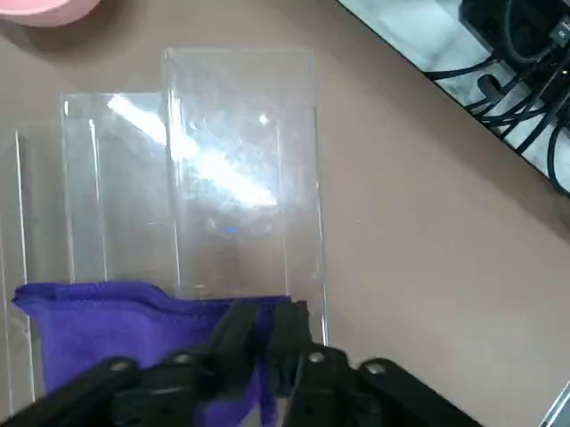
Q1. How much distance separates the camera from the surface at [53, 334]?
[a] 21.6 centimeters
[b] 12.0 centimeters
[c] 3.7 centimeters
[d] 6.6 centimeters
A1. a

Q2. The surface at [406, 58] — depth?
[a] 34.4 centimeters
[b] 268.0 centimeters
[c] 68.2 centimeters
[d] 135.1 centimeters
A2. a

Q3. distance from camera to the surface at [85, 210]?
[a] 57.5 centimeters
[b] 106.8 centimeters
[c] 30.9 centimeters
A3. c

Q4. Any idea how far the surface at [556, 407] is from the surface at [353, 214]?
[a] 45.9 centimeters
[b] 29.9 centimeters
[c] 19.4 centimeters
A4. b

Q5. Find the depth of the surface at [545, 250].
[a] 18.1 centimeters
[b] 35.7 centimeters
[c] 9.1 centimeters
A5. b

